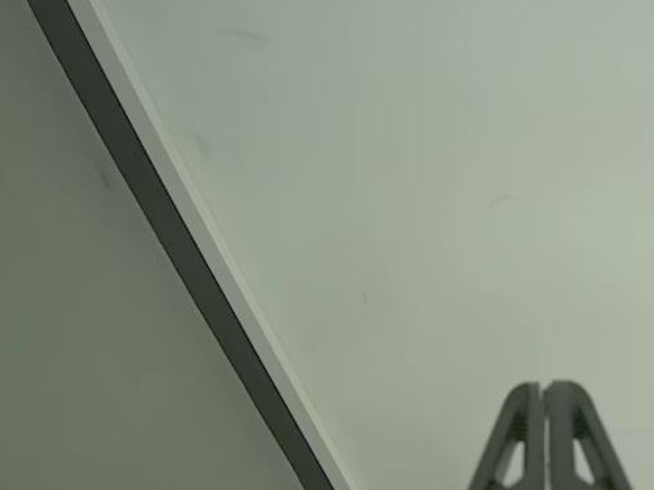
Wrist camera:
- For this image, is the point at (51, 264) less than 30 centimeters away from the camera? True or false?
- False
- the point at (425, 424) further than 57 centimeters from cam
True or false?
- True
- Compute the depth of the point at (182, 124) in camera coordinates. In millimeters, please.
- 726 millimeters
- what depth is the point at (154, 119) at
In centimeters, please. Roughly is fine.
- 73 centimeters
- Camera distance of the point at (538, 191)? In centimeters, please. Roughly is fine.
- 61 centimeters
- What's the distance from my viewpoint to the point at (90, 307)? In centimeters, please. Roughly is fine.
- 69 centimeters
